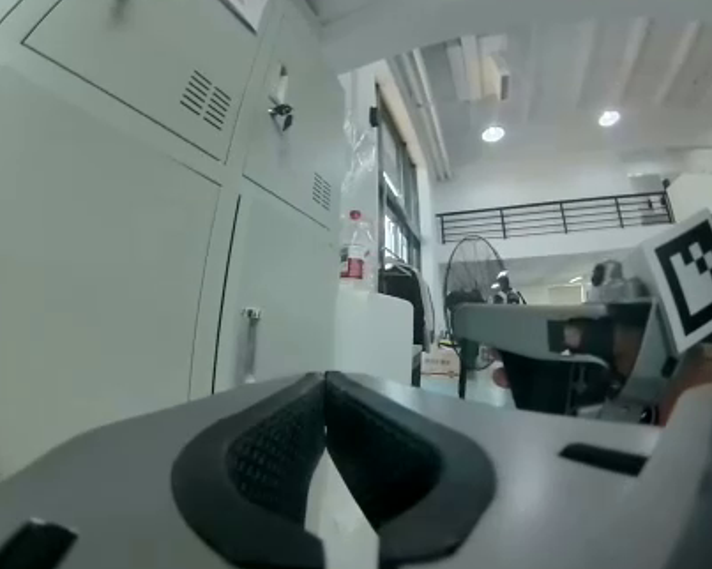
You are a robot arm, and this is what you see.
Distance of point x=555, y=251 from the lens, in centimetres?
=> 541.7 centimetres.
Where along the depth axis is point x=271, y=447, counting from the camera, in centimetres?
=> 7.9 centimetres.
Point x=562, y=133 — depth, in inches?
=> 181.9 inches.
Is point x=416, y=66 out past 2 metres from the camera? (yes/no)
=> Yes.
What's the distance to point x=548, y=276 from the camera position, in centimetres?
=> 582.2 centimetres.
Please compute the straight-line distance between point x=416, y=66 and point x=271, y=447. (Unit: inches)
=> 199.6 inches.
